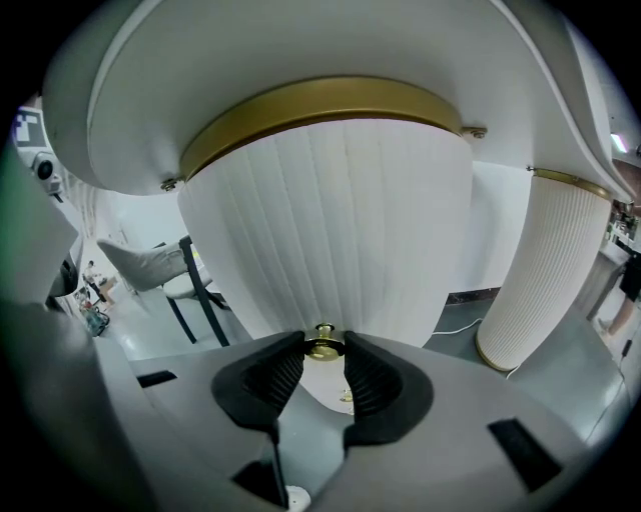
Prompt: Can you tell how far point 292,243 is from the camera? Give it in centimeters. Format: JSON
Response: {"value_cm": 7.9}

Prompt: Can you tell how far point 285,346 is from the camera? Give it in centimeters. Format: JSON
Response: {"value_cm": 8.6}

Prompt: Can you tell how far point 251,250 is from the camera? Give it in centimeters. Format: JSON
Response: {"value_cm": 8.5}

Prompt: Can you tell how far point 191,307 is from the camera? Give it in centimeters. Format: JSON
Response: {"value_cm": 101.9}

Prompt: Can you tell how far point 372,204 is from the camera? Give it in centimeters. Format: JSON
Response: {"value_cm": 6.7}

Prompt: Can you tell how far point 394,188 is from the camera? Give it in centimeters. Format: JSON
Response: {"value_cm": 6.2}

